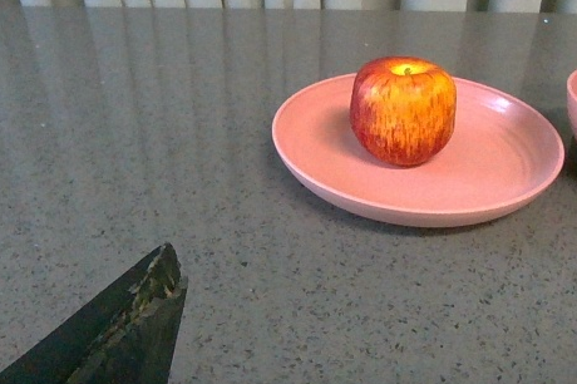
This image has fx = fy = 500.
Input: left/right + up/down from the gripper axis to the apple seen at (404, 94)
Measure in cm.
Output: 3.3 to the right, 5.6 down
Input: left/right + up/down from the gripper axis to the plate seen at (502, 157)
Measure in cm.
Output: 10.7 to the right, 11.1 down
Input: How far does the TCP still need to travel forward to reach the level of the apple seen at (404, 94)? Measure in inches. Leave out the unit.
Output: 7.9
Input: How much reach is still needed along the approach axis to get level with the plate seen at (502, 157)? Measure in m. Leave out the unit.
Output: 0.219
